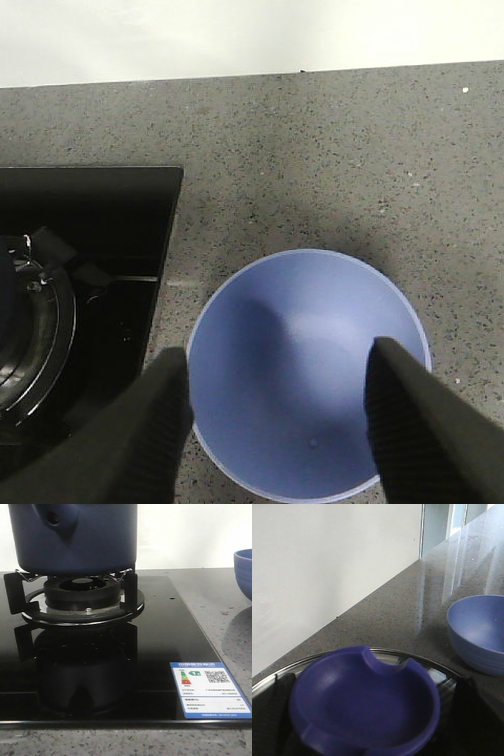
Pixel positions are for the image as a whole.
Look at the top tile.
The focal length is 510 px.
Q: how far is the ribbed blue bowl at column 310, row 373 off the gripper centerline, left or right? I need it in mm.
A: 24 to the right
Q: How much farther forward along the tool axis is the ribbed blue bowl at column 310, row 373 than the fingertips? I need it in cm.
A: 21.0
